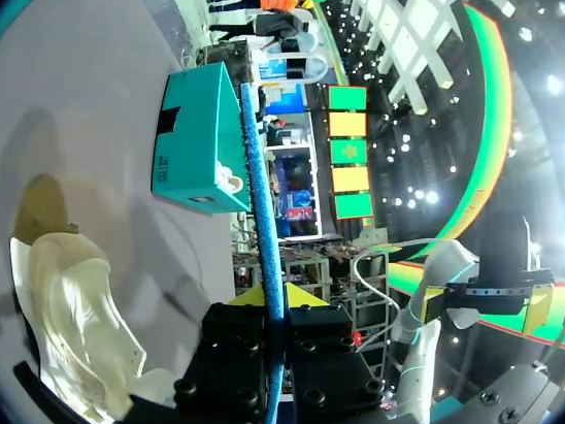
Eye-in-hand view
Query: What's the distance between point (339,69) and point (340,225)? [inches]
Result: 213.0in
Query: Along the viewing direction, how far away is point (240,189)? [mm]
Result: 652mm
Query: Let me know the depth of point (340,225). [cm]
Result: 677.0cm
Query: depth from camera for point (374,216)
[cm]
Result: 684.9cm
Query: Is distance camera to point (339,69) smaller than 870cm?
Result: Yes
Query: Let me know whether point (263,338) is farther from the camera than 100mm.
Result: No
